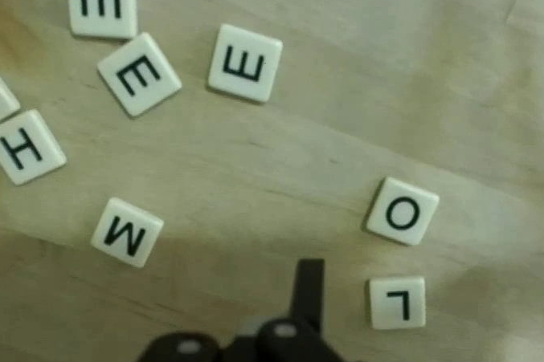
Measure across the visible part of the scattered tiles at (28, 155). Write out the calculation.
Physical size ≈ 1.9 cm
Edge pixels: (8, 120), (41, 176)
Size in the image = √((41 - 8)² + (176 - 120)²) = 65 px
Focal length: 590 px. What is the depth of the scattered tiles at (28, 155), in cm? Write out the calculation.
Distance = focal length × physical size / size in the image = 590 × 1.9 / 65 = 17.2 cm
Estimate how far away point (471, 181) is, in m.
0.190
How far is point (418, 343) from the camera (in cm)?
21.3
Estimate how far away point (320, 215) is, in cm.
19.5
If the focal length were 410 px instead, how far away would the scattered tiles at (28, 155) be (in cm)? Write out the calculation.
Distance = focal length × physical size / size in the image = 410 × 1.9 / 65 = 12.0 cm
